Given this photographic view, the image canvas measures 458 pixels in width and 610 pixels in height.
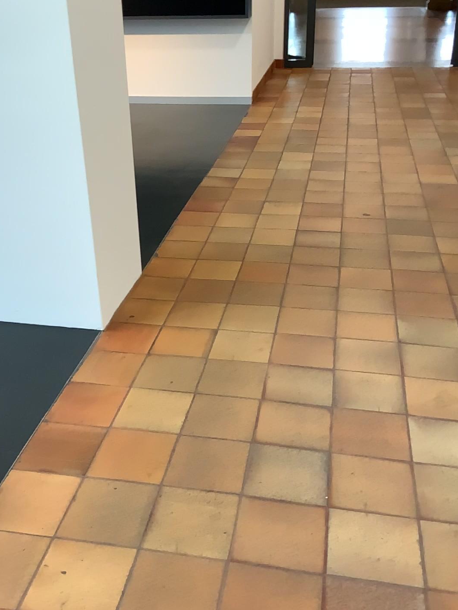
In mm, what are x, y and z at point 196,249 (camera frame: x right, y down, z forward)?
(-178, -311, 3787)

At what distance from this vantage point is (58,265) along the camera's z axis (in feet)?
9.44

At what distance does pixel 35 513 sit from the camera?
2.01 m

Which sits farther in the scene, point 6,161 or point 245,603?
point 6,161

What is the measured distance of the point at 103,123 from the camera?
2.81 metres

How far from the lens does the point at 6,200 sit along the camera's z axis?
9.09 ft

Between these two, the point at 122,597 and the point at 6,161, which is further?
the point at 6,161

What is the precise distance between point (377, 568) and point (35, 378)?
4.76 ft

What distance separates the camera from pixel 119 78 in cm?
291

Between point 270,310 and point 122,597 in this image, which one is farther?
point 270,310

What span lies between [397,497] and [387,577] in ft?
1.00

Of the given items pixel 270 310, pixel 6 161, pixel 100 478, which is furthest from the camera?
pixel 270 310

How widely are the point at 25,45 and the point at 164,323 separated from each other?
1.27m

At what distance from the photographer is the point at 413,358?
9.01 feet

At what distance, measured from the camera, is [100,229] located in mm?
2864

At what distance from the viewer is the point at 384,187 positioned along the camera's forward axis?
15.2 ft

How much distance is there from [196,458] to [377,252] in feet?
6.23

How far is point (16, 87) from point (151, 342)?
1145 millimetres

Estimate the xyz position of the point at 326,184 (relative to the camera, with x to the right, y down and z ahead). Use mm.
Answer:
(665, -828, 4719)

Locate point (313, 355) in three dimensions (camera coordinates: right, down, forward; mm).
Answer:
(336, 202, 2775)

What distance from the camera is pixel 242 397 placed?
2520 mm

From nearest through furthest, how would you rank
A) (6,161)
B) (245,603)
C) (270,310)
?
(245,603)
(6,161)
(270,310)

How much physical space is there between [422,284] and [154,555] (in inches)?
79.5
